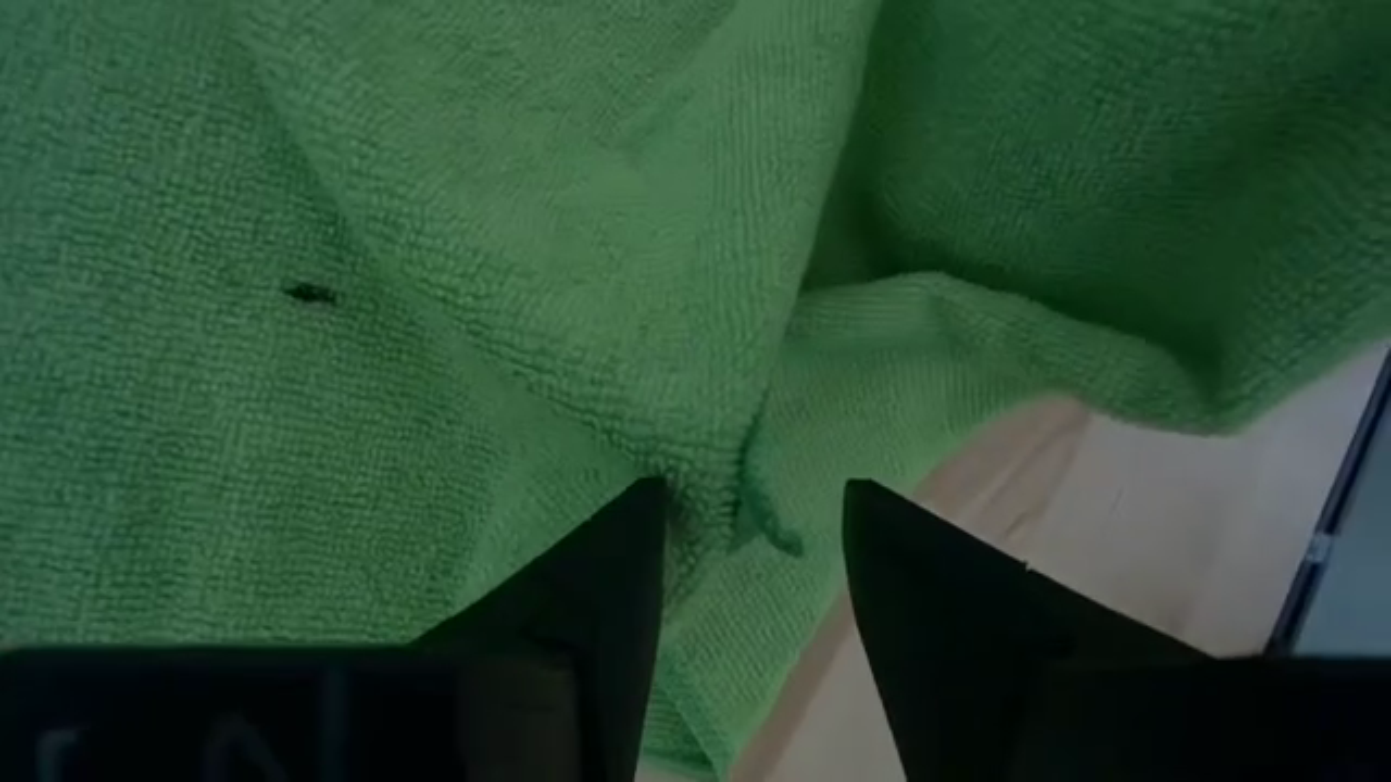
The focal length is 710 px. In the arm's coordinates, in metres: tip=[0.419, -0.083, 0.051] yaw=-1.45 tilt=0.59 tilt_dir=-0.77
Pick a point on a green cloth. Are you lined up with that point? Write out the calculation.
Green cloth: at (718, 237)
Spot straight below the gripper: (730, 510)
Error right in the picture: about 0.000 m
Error up in the picture: about 0.046 m
Picture right, in the arm's axes = (cos(yaw), sin(yaw)) = (cos(-1.45), sin(-1.45)) = (0.121, -0.993)
Picture up, in the arm's axes = (-sin(yaw), cos(yaw)) = (0.993, 0.121)
Move = error right * picture right + error up * picture up = 0.000 * (0.121, -0.993) + 0.046 * (0.993, 0.121) = (0.046, 0.006) m
New position = tip + move = (0.419, -0.083) + (0.046, 0.006) = (0.465, -0.077) m
Length of the move = sqrt(0.046^2 + 0.006^2) = 0.046 m
Lined up (within 0.02 m)? 0.046 >= 0.02, so no
